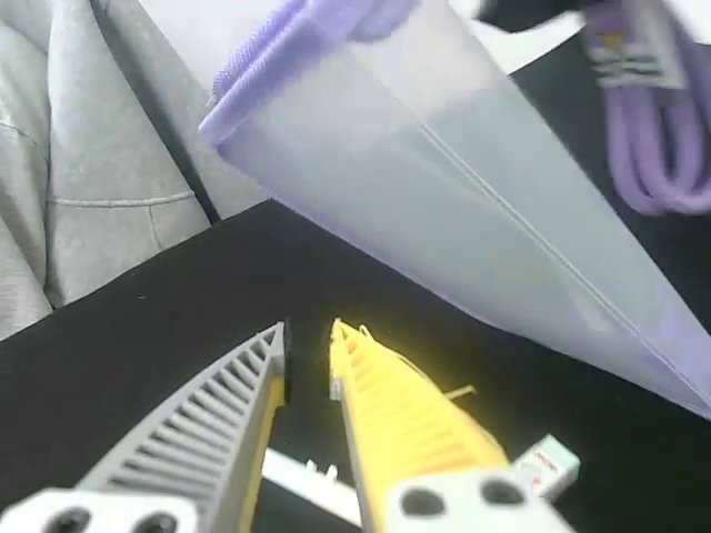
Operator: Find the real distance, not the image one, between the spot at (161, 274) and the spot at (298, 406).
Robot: 19.2 centimetres.
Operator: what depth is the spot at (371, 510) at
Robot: 8.1 centimetres.
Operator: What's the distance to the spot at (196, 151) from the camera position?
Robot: 52.9 centimetres.
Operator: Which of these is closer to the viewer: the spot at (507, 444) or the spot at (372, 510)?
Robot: The spot at (372, 510).
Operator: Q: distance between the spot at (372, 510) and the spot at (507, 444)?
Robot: 19.6 centimetres.
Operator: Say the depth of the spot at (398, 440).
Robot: 9.4 centimetres.
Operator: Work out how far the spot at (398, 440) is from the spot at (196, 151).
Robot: 48.7 centimetres.
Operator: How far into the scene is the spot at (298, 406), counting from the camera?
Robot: 29.8 centimetres.
